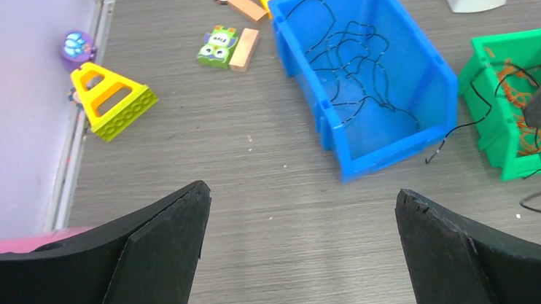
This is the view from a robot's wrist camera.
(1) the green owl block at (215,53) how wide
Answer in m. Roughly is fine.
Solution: ~0.05 meters
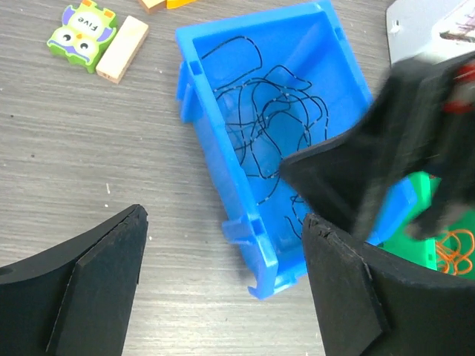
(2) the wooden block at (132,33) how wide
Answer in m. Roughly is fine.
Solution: ~0.03 meters
